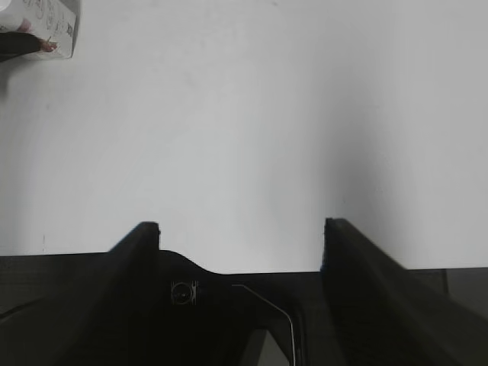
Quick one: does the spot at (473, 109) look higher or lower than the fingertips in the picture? higher
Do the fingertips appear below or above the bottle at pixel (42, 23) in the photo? below
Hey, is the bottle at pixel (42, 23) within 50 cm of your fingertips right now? yes
